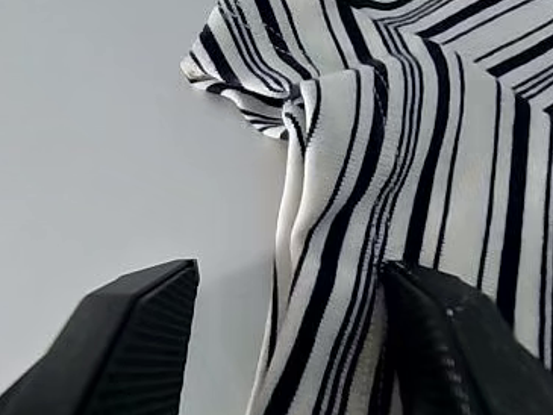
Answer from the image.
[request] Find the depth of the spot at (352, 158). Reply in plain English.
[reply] Relative to the camera, the spot at (352, 158) sits at a depth of 11 centimetres.
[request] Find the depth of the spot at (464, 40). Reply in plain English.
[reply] Relative to the camera, the spot at (464, 40) sits at a depth of 14 centimetres.
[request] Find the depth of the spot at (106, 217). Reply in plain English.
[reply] Relative to the camera, the spot at (106, 217) sits at a depth of 12 centimetres.
